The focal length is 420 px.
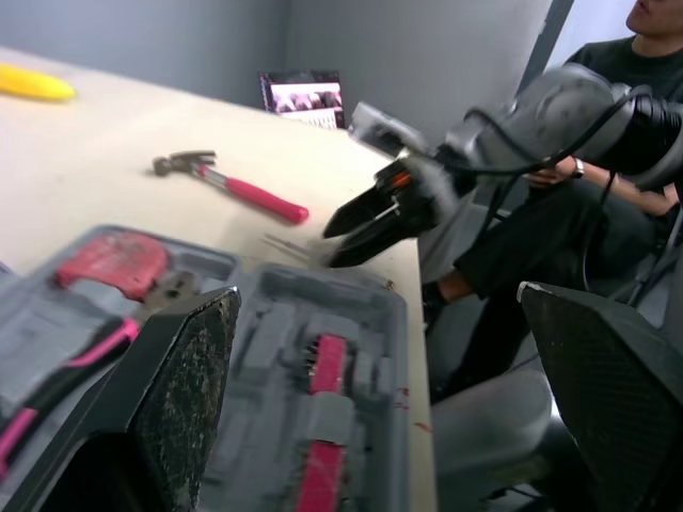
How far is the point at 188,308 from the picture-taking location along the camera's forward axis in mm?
78

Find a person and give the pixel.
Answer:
(593, 203)

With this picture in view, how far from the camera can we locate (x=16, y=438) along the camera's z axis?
17.9 centimetres

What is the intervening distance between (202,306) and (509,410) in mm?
345

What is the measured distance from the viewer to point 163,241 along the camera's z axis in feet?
1.03

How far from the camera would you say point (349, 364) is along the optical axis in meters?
0.25

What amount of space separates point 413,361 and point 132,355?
9.45 inches

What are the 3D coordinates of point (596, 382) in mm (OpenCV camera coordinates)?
(45, 22, 75)

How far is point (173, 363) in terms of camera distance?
0.216 ft

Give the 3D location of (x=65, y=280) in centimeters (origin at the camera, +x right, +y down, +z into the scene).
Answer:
(-18.0, 1.3, 26.7)

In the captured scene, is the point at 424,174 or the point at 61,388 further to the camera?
the point at 424,174

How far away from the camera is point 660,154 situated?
0.30 metres

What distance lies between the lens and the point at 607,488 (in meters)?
0.07

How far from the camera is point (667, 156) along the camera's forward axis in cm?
29.9

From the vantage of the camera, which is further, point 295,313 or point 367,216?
point 367,216

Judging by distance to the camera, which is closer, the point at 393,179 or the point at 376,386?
the point at 376,386

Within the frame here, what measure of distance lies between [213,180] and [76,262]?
0.20m

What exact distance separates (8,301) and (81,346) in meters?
0.06
